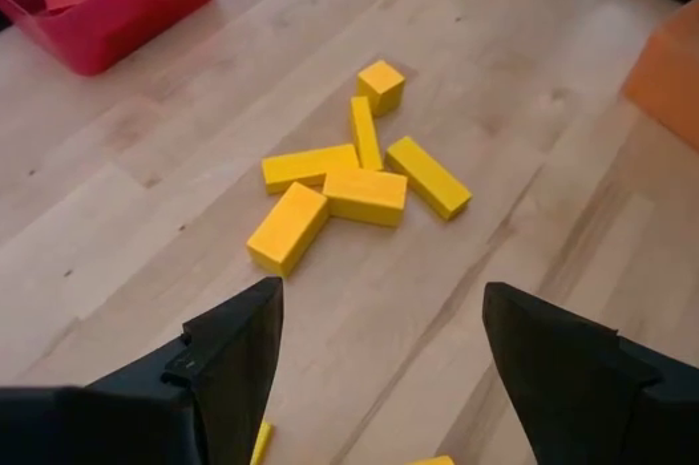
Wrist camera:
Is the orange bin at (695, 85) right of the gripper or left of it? right
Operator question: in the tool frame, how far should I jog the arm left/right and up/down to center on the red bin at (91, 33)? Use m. left by 0.229 meters, up by 0.089 meters
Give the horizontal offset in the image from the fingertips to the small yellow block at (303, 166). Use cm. left by 4.3 centimeters
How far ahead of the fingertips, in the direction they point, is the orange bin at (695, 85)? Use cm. 28.1 centimeters
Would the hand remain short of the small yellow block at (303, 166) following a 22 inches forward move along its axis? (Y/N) N
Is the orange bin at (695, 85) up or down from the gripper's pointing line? up
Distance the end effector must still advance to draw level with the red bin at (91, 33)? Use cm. 30.4 centimeters
